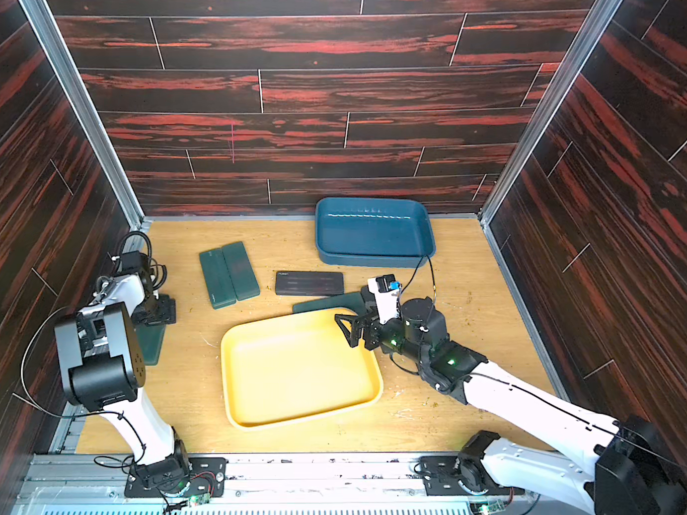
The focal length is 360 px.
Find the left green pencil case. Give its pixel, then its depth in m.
(218, 280), 1.044 m
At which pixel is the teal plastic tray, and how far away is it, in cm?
(381, 233), 121.2 cm
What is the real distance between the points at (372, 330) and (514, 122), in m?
0.742
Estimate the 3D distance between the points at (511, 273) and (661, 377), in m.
0.504
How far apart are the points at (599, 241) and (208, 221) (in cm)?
104.6
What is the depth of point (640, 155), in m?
0.699
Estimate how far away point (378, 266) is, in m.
1.085
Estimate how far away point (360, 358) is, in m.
0.906
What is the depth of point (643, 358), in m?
0.699
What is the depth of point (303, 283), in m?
1.041
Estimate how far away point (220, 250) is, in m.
1.122
